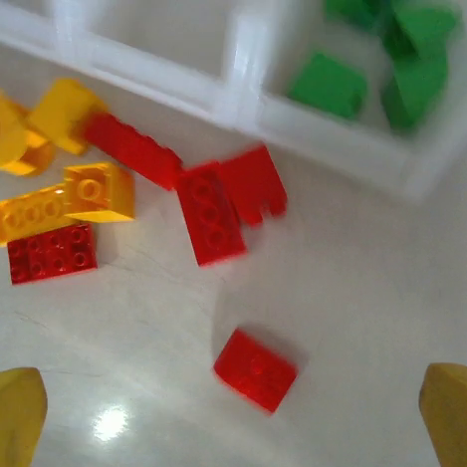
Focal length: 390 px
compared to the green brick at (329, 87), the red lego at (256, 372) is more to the left in this shot.
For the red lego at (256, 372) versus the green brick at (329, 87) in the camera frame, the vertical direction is down.
